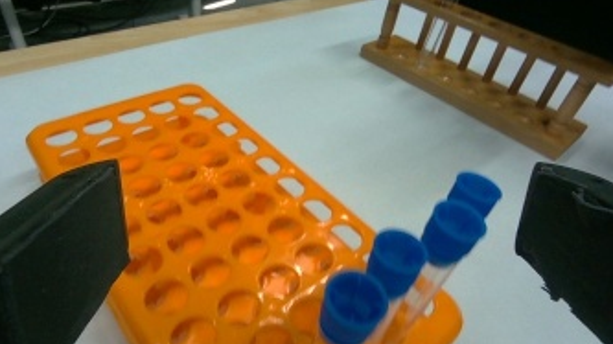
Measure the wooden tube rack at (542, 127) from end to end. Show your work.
Actual span ≈ 21.5 cm
Edges: (381, 34), (577, 108)
Apparent span = √((577 - 381)² + (108 - 34)²) = 210 px
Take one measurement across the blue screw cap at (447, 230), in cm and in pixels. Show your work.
Actual span ≈ 1.5 cm
Edges: (433, 216), (468, 251)
Apparent span = √((468 - 433)² + (251 - 216)²) = 49 px
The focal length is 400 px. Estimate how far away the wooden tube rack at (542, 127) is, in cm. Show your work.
Distance = focal length × actual span / apparent span = 400 × 21.5 / 210 = 41.0 cm
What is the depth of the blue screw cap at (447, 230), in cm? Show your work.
Distance = focal length × actual span / apparent span = 400 × 1.5 / 49 = 12.2 cm
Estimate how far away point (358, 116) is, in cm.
38.7
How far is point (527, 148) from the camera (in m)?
0.38
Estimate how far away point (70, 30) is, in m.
1.82
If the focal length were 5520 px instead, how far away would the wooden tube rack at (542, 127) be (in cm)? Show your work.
Distance = focal length × actual span / apparent span = 5520 × 21.5 / 210 = 565.1 cm
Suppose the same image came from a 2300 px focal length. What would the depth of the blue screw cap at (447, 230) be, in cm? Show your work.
Distance = focal length × actual span / apparent span = 2300 × 1.5 / 49 = 70.4 cm
